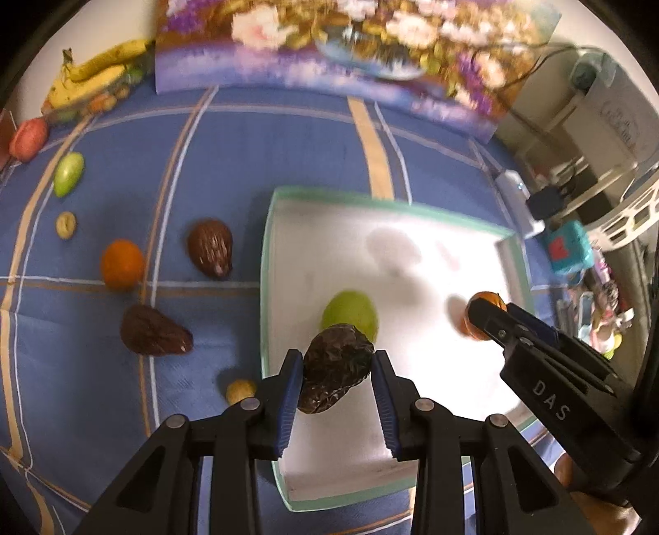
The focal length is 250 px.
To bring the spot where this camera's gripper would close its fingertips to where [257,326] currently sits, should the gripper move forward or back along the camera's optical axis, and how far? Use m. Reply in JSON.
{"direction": "forward", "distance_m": 0.040}

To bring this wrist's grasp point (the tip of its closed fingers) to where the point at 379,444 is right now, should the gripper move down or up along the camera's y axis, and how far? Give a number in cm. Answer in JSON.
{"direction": "down", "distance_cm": 8.5}

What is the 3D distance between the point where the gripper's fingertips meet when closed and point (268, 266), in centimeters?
8.6

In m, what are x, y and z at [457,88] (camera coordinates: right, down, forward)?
(0.199, -0.321, 0.271)

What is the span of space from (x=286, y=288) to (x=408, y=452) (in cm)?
14.3

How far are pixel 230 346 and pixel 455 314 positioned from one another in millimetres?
198

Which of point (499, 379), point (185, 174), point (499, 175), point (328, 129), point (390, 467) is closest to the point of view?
point (390, 467)

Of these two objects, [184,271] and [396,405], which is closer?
[396,405]

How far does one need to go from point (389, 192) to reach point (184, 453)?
25.8 cm

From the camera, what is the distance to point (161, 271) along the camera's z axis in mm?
161

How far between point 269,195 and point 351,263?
0.301ft

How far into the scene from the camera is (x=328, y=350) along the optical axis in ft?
0.383

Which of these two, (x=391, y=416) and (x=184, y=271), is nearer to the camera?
(x=391, y=416)

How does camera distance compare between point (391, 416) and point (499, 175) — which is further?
point (499, 175)

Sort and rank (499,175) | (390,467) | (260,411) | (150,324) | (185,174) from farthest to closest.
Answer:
(499,175), (185,174), (390,467), (150,324), (260,411)

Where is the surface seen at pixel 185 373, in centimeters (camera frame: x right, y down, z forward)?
(-10.2, 5.9, 14.6)

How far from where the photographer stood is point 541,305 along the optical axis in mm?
277

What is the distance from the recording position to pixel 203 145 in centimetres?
19.9

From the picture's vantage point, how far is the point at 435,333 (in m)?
0.207

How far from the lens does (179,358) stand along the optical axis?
0.148m

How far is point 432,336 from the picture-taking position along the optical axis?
20.5 cm

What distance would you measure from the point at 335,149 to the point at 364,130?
0.063m

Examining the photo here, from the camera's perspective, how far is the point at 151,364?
0.140 metres

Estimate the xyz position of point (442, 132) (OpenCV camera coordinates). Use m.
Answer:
(0.182, -0.259, 0.331)

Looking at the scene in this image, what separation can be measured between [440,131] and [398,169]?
18.0 centimetres

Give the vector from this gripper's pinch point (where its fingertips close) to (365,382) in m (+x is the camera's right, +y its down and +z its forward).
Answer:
(0.025, 0.035, 0.047)

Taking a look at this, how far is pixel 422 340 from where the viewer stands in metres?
0.201
